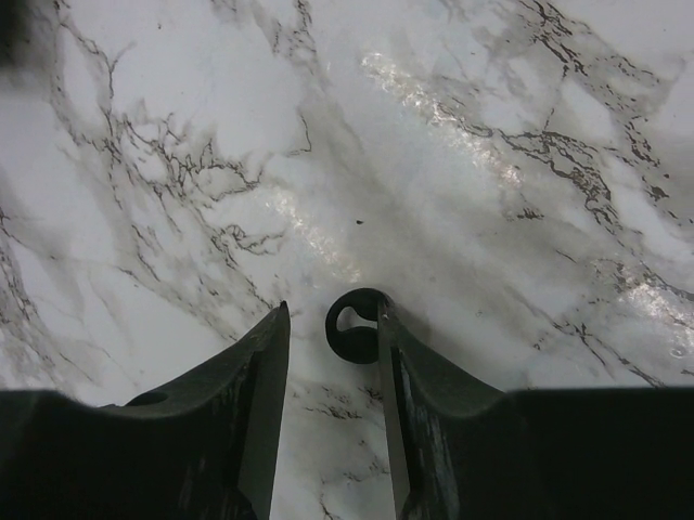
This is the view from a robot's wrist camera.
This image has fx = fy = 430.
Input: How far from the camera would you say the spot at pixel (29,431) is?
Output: The spot at pixel (29,431) sits about 35 millimeters away.
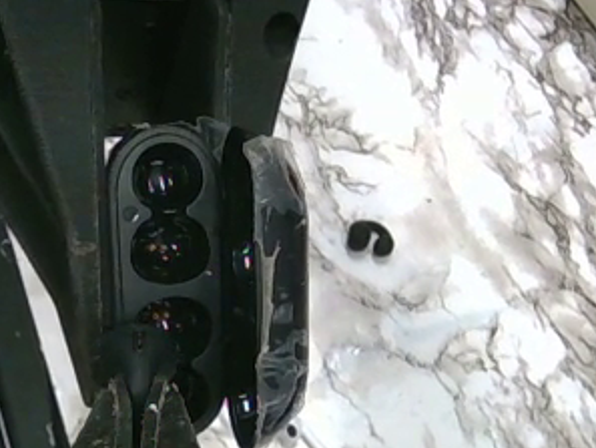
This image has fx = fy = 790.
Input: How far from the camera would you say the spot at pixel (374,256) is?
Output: The spot at pixel (374,256) sits about 471 millimeters away.
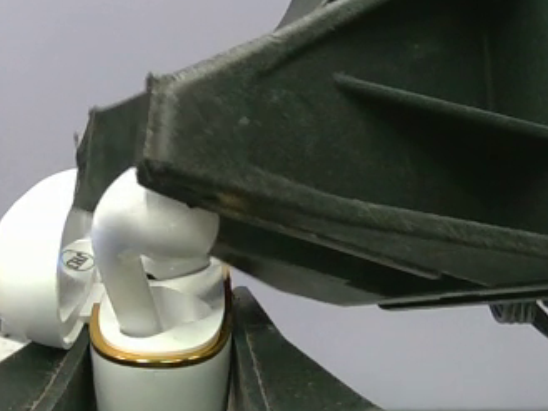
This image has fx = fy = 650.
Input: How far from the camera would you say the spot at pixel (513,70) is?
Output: The spot at pixel (513,70) sits about 129 millimeters away.
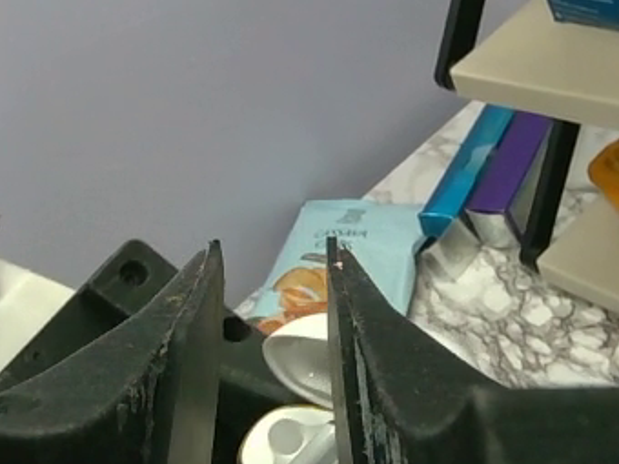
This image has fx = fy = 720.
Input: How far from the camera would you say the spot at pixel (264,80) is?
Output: The spot at pixel (264,80) sits about 773 millimeters away.
